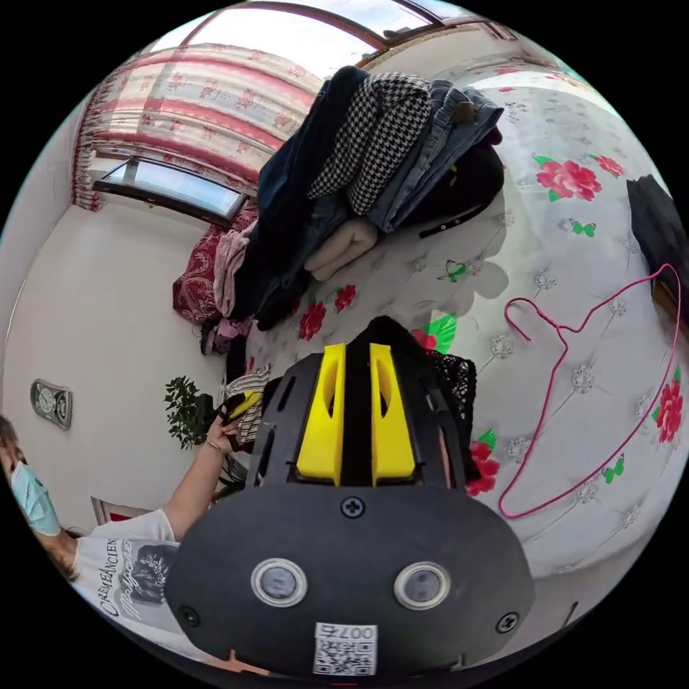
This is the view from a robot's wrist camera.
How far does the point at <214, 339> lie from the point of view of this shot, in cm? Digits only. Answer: 127.6
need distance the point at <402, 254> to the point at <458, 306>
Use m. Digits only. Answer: 0.209
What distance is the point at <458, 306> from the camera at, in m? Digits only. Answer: 0.304
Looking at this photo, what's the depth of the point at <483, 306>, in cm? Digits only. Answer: 27.0
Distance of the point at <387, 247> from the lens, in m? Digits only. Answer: 0.478
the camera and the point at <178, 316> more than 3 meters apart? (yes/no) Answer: no
